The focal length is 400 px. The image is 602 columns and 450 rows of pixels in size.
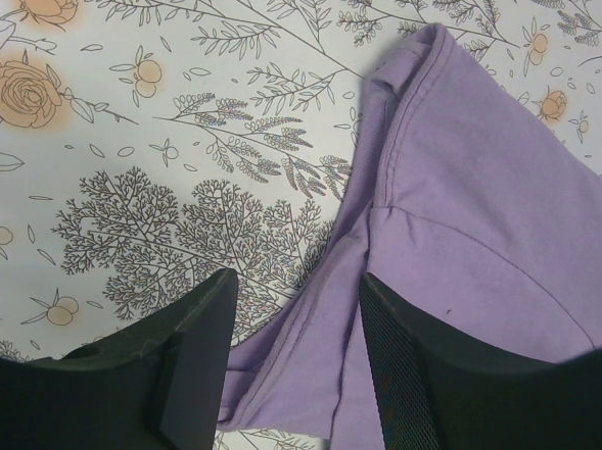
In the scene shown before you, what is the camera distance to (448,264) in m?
0.244

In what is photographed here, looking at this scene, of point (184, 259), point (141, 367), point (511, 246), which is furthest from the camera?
point (511, 246)

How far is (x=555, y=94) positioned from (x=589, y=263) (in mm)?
121

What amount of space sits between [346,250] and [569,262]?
0.567ft

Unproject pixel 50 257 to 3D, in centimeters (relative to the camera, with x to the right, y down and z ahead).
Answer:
(-11.4, 1.5, 18.0)

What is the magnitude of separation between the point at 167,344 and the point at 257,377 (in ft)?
0.474

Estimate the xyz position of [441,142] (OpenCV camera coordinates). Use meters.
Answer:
(0.079, -0.047, 0.226)

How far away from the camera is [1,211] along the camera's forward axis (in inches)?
6.74

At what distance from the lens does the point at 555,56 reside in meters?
0.242

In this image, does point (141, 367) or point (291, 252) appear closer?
point (141, 367)

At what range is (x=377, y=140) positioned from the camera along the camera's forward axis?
21.5 centimetres

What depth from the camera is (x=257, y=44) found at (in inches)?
7.49

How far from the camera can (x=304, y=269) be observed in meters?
0.218

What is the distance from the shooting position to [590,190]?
0.866 ft

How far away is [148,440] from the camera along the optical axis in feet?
0.221

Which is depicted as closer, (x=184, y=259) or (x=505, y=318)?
(x=184, y=259)

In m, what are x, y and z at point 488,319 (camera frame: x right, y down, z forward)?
(0.121, 0.062, 0.258)

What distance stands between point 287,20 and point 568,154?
0.195 meters

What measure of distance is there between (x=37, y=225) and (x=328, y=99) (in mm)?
149

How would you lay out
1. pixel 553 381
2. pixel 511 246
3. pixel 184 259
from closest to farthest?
pixel 553 381
pixel 184 259
pixel 511 246

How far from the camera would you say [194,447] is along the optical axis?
94 mm

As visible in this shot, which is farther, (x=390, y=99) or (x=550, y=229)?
(x=550, y=229)

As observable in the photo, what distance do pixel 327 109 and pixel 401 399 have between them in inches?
6.11
